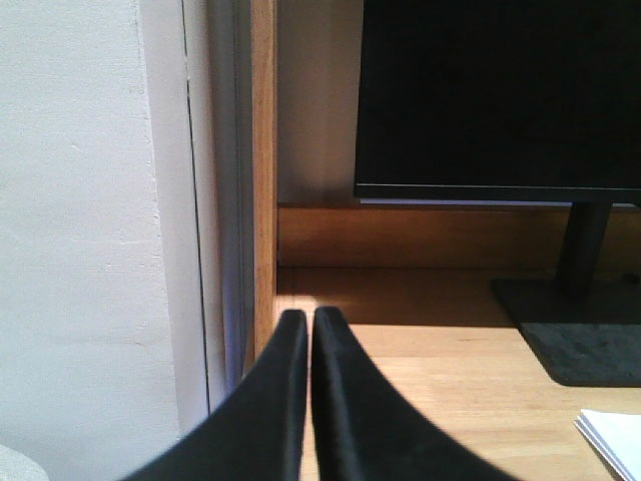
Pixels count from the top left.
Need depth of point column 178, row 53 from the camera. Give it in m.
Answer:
0.380 m
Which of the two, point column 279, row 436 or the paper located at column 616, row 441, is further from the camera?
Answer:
the paper located at column 616, row 441
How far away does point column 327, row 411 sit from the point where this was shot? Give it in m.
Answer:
0.083 m
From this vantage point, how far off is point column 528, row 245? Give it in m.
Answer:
0.637 m
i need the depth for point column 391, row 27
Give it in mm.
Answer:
379 mm
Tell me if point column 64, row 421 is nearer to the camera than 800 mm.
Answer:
yes
